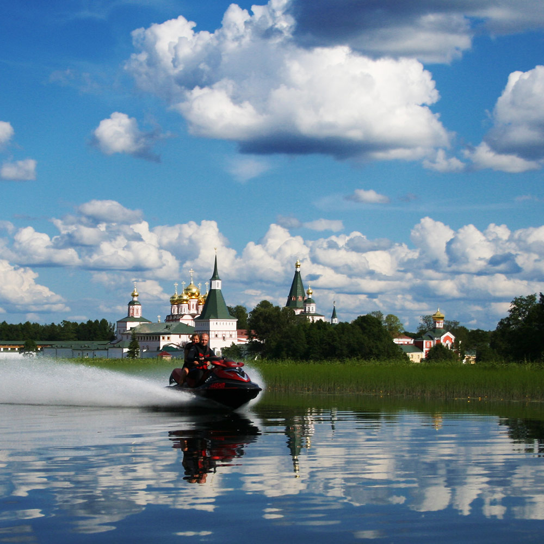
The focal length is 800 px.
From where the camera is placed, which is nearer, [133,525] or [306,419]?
[133,525]

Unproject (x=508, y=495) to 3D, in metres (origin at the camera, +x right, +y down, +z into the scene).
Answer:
(2.80, 2.65, 9.42)

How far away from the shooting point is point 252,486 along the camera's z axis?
32.4 feet

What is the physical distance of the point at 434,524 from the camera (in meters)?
7.98

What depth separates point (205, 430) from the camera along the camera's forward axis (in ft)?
56.0

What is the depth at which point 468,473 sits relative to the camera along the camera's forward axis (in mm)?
11039

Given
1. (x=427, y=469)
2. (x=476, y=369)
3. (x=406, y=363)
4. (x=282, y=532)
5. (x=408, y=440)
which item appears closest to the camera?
(x=282, y=532)

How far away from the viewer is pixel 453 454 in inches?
510

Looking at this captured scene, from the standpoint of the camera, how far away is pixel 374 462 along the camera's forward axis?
39.3 ft

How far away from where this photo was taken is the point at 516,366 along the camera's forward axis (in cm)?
3669

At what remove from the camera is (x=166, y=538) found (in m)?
7.34

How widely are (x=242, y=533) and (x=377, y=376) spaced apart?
27.5m

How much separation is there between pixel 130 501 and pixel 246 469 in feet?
8.58

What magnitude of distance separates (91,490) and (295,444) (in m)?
5.39

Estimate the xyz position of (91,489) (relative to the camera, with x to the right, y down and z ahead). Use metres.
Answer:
(-2.16, 2.62, 9.55)

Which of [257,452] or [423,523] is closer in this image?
[423,523]

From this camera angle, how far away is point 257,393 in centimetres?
2103

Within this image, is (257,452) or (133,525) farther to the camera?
(257,452)

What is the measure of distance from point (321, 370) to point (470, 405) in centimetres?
1162

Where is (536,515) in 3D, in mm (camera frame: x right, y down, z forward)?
(2781, 2564, 8359)

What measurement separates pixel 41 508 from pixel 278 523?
2.59 metres

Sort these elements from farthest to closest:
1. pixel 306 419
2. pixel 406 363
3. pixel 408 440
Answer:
1. pixel 406 363
2. pixel 306 419
3. pixel 408 440

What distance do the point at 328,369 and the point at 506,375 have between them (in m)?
9.72
